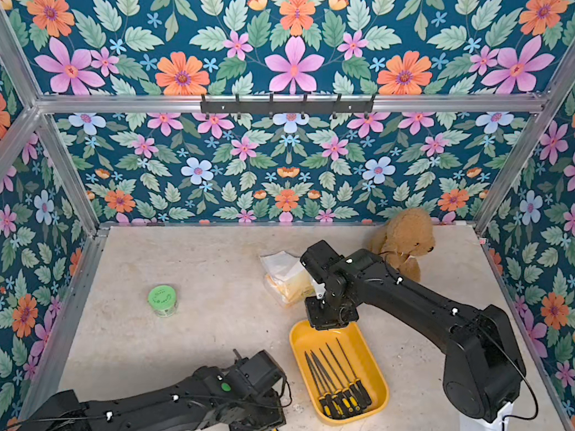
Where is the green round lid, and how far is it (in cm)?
(162, 299), 100.5 cm
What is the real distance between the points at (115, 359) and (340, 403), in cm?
53.0
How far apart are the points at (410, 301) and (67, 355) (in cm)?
79.5
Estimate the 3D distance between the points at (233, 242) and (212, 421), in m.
0.658
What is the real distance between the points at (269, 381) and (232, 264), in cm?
51.6
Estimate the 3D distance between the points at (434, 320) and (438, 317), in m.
0.006
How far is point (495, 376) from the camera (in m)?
0.525
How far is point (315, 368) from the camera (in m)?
0.935
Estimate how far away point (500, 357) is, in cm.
54.4
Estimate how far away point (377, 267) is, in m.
0.658
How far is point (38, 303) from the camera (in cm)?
100.9
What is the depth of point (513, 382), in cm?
53.1
